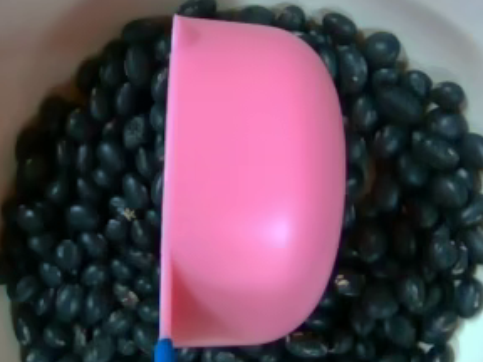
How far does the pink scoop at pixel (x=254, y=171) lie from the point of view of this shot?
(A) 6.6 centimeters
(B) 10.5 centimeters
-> B
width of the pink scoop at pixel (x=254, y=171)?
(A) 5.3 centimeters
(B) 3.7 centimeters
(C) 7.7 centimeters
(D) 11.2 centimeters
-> B
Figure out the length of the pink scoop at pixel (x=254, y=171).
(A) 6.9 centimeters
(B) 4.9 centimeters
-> A
